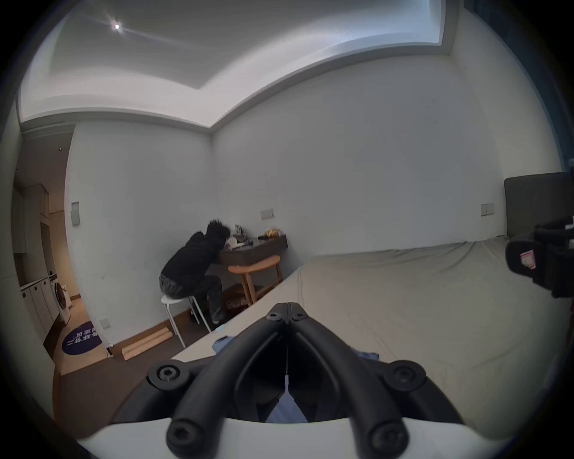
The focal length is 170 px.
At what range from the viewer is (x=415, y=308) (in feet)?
1.71

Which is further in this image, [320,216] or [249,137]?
[249,137]

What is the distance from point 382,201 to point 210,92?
2260mm

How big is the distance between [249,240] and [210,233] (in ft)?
1.50

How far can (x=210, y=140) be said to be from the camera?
2.10m

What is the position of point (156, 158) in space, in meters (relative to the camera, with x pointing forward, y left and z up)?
(1.449, 1.490, 0.817)

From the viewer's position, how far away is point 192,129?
181.3 cm

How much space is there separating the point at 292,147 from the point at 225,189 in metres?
1.07

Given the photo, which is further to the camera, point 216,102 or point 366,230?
point 216,102

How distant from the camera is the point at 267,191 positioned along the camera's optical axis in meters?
1.80

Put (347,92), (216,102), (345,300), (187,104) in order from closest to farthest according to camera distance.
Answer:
1. (345,300)
2. (347,92)
3. (187,104)
4. (216,102)

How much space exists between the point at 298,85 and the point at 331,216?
1469mm

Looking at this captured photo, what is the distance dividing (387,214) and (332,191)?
516 millimetres

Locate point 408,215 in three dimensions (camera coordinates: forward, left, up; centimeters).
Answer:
(116.4, -99.9, 12.5)

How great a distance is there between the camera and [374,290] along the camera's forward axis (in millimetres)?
765

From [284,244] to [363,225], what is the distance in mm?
810

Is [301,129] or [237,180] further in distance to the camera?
[237,180]

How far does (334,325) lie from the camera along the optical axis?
59.3 centimetres

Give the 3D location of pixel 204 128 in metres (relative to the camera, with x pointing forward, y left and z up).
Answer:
(1.911, 1.154, 1.415)

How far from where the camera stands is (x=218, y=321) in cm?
136.1

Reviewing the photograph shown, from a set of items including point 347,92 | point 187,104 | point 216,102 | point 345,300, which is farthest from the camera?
point 216,102

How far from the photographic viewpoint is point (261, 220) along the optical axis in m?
1.91

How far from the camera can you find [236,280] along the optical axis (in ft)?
7.49
